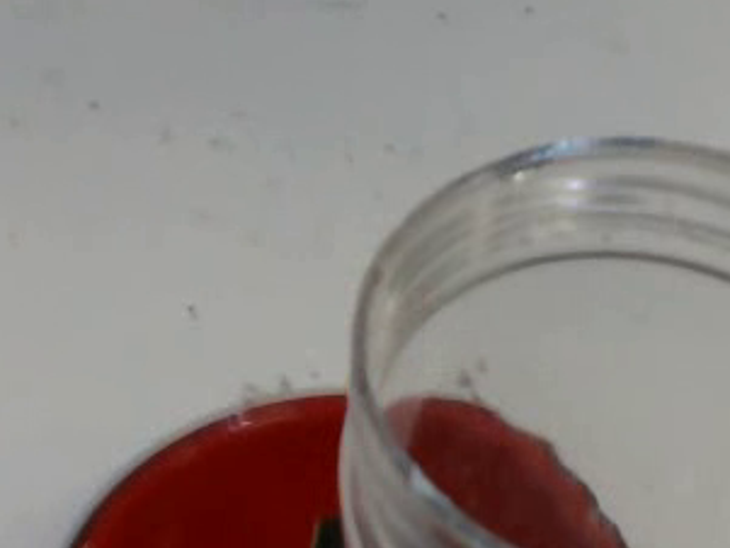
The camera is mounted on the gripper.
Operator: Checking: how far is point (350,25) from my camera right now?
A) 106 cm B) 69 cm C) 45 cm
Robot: B
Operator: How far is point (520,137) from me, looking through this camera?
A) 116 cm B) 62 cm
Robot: B
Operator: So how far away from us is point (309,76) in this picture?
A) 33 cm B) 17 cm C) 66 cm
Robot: C
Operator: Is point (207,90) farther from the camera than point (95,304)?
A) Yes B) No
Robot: A
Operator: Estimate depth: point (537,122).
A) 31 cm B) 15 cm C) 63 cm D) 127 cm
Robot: C
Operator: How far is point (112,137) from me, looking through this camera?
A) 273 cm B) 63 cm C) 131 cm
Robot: B
